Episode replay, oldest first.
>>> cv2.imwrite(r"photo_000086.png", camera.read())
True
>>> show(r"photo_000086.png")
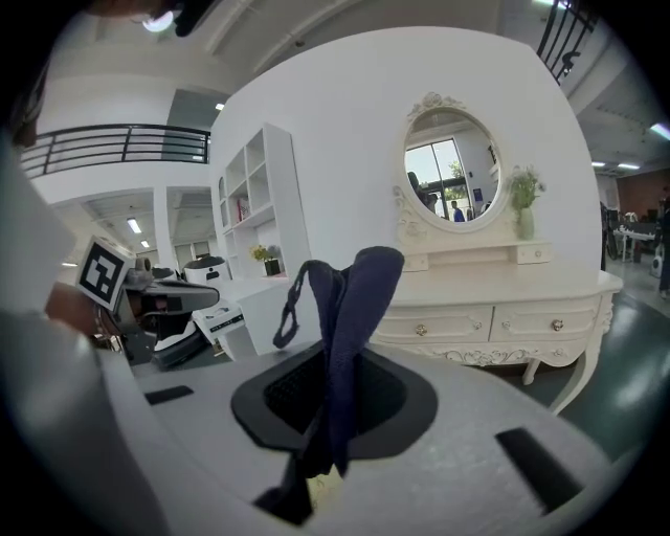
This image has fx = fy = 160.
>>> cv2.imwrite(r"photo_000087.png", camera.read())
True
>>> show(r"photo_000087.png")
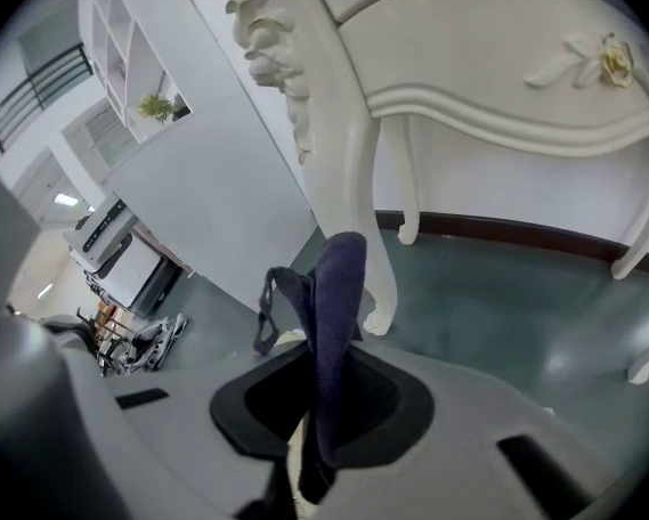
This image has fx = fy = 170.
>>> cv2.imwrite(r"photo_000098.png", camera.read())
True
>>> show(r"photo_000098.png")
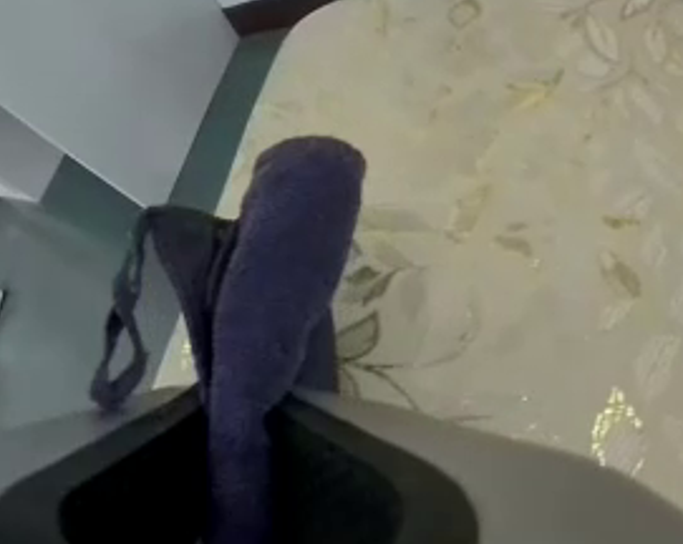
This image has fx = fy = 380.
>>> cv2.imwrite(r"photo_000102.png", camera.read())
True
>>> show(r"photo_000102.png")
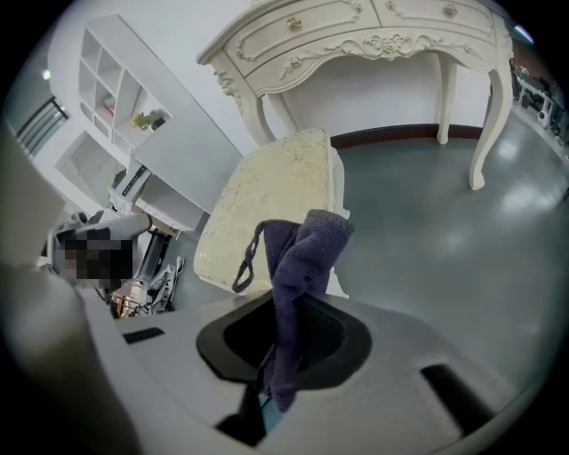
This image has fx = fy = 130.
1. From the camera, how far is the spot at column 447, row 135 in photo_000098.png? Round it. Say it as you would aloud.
Fourteen centimetres
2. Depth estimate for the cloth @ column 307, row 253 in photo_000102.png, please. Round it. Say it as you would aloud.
Nine centimetres
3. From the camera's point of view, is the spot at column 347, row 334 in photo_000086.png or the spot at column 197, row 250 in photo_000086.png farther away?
The spot at column 197, row 250 in photo_000086.png
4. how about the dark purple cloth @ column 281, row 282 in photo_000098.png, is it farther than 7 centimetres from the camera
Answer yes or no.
Yes
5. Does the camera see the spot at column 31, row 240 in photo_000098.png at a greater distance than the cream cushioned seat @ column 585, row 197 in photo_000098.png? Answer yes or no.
Yes
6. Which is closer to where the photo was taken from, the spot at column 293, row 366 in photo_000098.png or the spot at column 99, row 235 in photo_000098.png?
The spot at column 293, row 366 in photo_000098.png
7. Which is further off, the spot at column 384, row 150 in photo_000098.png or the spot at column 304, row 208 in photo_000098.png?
The spot at column 384, row 150 in photo_000098.png
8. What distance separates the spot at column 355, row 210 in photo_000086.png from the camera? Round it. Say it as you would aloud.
Ninety-three centimetres
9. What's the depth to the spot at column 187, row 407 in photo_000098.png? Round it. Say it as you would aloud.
Nine centimetres
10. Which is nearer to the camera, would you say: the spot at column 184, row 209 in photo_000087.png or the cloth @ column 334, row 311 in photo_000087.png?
The cloth @ column 334, row 311 in photo_000087.png
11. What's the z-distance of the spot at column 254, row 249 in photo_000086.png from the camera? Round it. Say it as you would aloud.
One hundred ten centimetres
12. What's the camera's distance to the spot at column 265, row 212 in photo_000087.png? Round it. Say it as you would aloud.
Seventy centimetres
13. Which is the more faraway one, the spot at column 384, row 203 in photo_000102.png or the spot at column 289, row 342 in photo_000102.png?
The spot at column 384, row 203 in photo_000102.png
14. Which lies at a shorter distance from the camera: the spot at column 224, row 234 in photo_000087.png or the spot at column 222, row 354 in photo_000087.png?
The spot at column 224, row 234 in photo_000087.png
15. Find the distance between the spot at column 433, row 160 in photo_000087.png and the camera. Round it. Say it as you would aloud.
Forty-three centimetres
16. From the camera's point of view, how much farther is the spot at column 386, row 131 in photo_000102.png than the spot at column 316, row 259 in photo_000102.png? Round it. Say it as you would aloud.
Fifty-three centimetres
